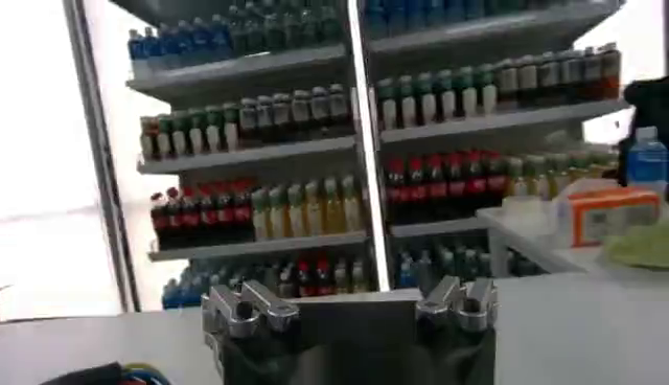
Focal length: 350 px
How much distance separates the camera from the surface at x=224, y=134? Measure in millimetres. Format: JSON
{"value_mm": 1373}
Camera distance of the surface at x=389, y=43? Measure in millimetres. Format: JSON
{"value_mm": 1291}
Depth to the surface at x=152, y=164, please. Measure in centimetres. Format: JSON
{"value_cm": 138.5}
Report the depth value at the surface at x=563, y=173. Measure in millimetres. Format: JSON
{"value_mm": 1231}
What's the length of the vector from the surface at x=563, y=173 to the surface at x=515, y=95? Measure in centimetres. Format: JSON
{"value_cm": 32.9}
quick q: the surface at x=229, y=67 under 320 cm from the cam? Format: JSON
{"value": true}
